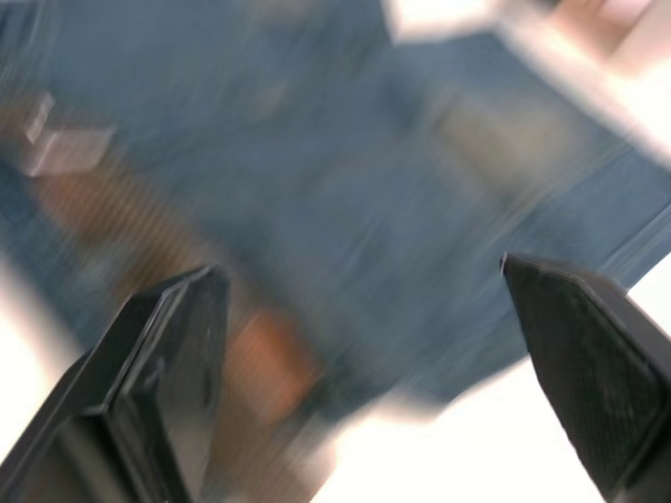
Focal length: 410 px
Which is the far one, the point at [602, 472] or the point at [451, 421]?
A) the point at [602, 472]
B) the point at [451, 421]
B)
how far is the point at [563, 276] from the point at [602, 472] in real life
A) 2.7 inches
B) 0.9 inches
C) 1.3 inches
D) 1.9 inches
C)
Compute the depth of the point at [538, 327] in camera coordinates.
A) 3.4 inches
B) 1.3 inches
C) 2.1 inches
A)
